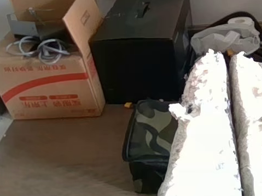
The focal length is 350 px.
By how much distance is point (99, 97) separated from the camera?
1.18 m

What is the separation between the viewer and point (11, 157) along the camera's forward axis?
1134 millimetres

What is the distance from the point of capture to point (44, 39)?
3.646 ft

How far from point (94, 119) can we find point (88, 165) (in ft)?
0.64

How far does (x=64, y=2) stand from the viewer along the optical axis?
1231 millimetres

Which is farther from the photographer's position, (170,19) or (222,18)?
(222,18)

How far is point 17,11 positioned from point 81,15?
0.31 m

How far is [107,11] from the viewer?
4.037ft

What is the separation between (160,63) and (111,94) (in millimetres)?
222

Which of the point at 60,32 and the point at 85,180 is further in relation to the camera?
the point at 60,32

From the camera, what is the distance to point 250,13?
52.40 inches

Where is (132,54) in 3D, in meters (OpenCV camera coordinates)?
(0.007, -0.131, 1.066)

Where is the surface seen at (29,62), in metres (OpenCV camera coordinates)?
(-0.287, -0.104, 1.088)

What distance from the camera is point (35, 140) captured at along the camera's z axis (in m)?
1.17

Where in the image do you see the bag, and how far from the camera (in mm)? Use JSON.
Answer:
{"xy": [149, 135], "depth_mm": 833}

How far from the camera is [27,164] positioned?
1098 millimetres

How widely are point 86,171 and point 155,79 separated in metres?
0.34

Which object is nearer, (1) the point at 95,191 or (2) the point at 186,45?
(1) the point at 95,191
